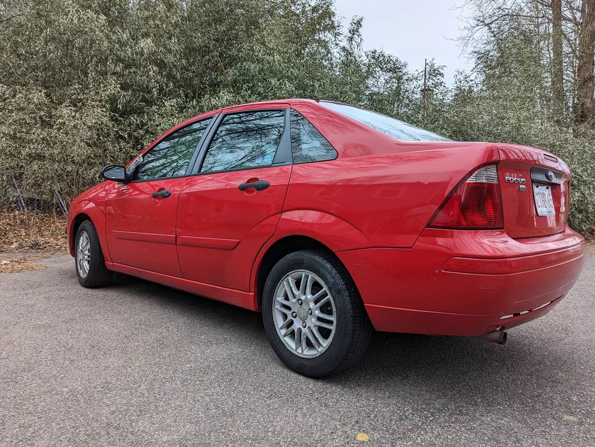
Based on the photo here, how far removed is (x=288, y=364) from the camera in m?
2.25

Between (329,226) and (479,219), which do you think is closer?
(479,219)

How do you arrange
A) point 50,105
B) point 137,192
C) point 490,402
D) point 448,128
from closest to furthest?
point 490,402 < point 137,192 < point 50,105 < point 448,128

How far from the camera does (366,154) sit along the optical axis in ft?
6.67

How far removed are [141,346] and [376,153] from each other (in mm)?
1896

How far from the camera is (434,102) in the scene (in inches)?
344

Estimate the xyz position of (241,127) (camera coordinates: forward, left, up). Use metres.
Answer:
(2.84, 0.39, 0.67)

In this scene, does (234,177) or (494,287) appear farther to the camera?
(234,177)

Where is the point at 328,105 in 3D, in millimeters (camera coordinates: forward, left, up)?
(2465, -190, 715)

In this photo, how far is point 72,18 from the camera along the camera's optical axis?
270 inches

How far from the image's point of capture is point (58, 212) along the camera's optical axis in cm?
804

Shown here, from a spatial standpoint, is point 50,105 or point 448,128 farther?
point 448,128

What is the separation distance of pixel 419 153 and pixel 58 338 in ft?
8.49

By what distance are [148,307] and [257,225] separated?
1.69 m

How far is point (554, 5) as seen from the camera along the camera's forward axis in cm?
1102

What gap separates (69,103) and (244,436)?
7.24 metres

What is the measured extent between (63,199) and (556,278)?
8405 mm

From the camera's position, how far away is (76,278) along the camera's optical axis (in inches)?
183

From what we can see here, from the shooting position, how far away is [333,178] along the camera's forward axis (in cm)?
206

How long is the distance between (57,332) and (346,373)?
2065 millimetres

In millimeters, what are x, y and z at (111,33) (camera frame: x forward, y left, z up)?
(7166, 3280, 3355)

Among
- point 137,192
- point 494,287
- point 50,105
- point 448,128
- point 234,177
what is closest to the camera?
point 494,287

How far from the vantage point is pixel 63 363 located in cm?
236
